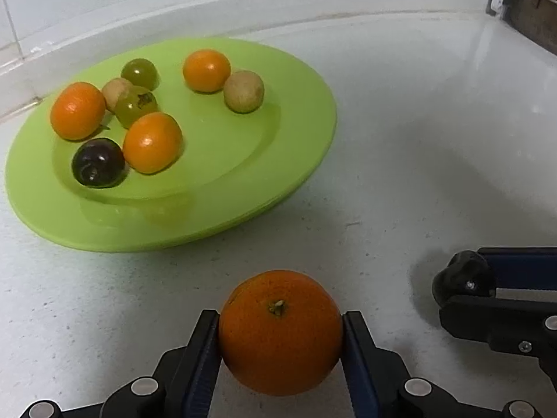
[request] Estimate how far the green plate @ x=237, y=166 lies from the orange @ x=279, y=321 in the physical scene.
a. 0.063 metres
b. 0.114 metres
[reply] b.
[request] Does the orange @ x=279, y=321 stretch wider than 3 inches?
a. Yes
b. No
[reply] b.
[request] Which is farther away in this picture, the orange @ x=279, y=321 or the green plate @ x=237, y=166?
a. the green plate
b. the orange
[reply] a.
